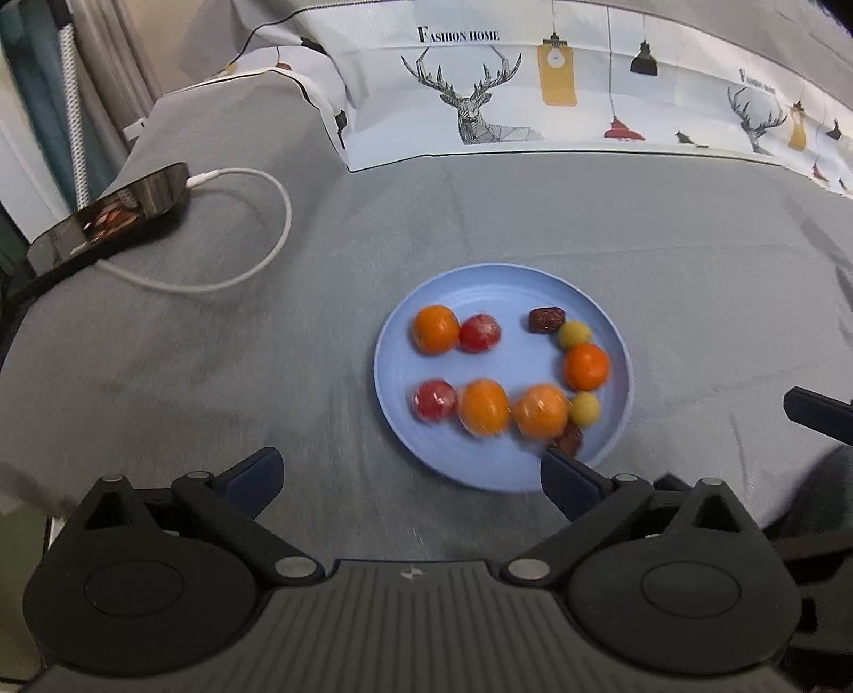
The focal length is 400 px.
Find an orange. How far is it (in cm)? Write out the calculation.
Pixel: (436, 325)
Edge pixels: (435, 305), (435, 354)
Span in pixels = 354 - 305 = 49 px
Actual span ≈ 3.8 cm
Distance = focal length * actual span / span in pixels = 400 * 3.8 / 49 = 31.0 cm
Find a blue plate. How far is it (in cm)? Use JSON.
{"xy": [505, 462], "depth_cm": 27.0}
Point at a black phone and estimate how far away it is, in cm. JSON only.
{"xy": [113, 222], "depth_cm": 19.6}
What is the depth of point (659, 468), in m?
0.256
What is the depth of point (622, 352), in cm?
28.6
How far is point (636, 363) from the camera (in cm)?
30.7
